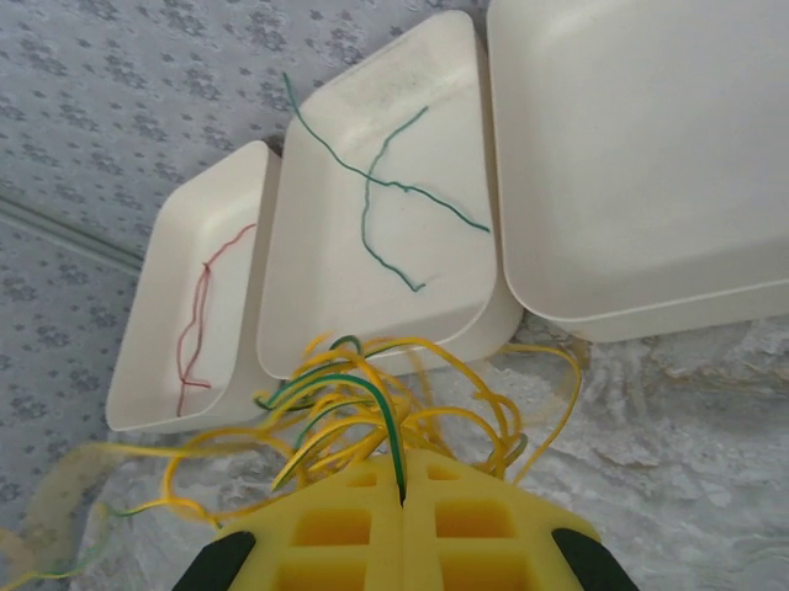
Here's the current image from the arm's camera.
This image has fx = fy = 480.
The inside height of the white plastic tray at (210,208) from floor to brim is 2.9 inches.
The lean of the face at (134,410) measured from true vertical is 11 degrees.
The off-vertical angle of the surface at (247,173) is 14 degrees.
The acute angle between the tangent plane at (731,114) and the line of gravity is 90 degrees.
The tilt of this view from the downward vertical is 43 degrees.
